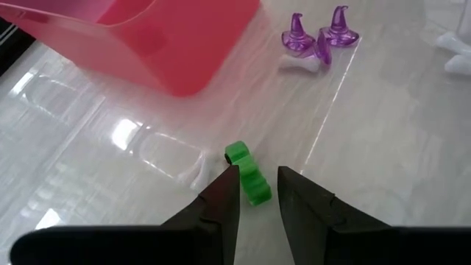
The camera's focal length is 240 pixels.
which direction should the robot hand go, and how much, to face the pink plastic bin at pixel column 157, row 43 straight on
[centimeters] Count right and down as positive.
Answer:
[-4.9, -5.8]
Give the along-axis distance from the fingertip plane to the pink plastic bin. [centimeters]
Answer:
2.6
